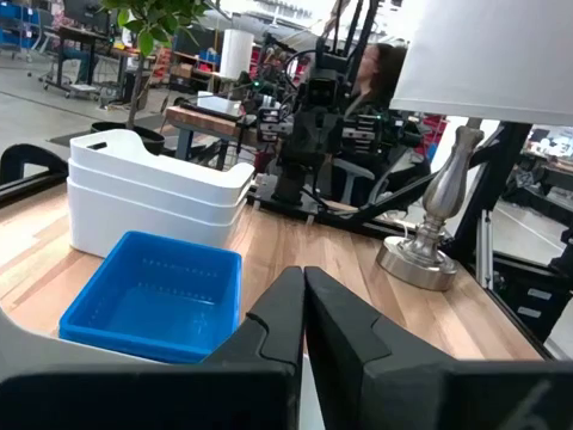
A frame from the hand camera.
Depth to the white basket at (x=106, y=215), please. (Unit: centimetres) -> Its depth is about 44.8 cm.
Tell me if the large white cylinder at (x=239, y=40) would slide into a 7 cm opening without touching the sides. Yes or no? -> no
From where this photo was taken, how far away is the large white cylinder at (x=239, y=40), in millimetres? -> Looks like 2160 mm.
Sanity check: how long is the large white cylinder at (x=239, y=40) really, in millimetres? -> Maybe 259 mm.
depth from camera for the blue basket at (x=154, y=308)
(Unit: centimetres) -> Looks like 39.6 cm.
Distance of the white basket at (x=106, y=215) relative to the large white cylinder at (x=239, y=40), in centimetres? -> Just about 198.1 cm.
